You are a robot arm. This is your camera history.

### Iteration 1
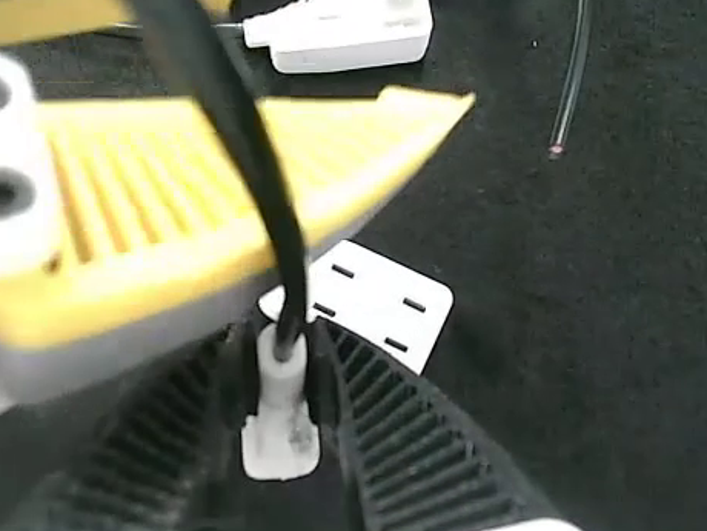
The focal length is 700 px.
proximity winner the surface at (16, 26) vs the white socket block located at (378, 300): the surface at (16, 26)
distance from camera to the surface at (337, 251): 19.6 centimetres
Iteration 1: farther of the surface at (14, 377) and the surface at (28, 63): the surface at (28, 63)
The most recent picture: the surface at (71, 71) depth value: 21.9 centimetres

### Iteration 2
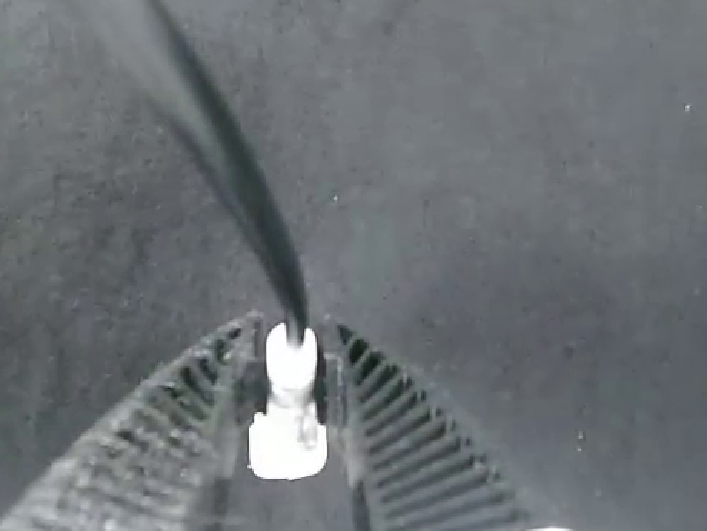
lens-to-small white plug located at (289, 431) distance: 13.2 centimetres
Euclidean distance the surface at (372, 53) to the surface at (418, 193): 4.6 centimetres
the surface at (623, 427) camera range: 20.3 centimetres

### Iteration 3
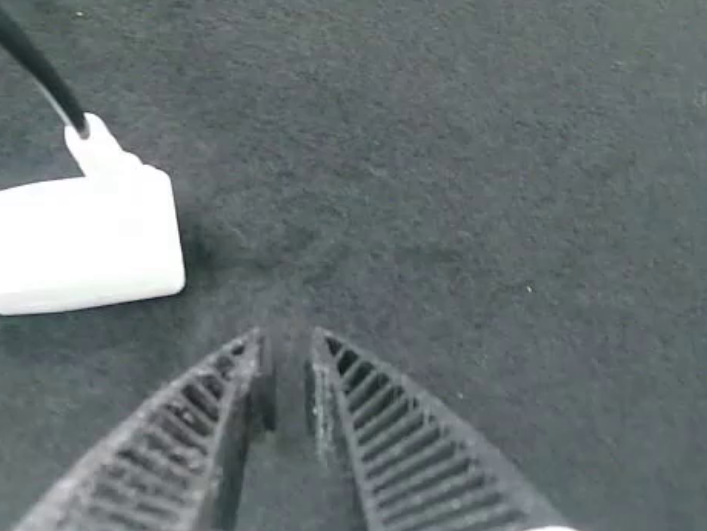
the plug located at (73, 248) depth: 16.4 centimetres
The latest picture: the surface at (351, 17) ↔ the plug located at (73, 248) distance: 13.4 centimetres
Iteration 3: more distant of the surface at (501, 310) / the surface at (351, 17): the surface at (351, 17)
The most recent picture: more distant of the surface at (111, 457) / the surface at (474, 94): the surface at (474, 94)
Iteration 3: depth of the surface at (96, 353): 17.6 centimetres
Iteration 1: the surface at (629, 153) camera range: 22.2 centimetres
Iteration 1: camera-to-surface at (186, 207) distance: 7.0 centimetres
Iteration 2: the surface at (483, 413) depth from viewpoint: 20.2 centimetres
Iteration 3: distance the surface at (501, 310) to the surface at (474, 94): 8.0 centimetres
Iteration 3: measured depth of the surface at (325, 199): 21.0 centimetres
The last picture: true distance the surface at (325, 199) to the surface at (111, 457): 12.8 centimetres
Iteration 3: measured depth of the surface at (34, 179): 19.3 centimetres
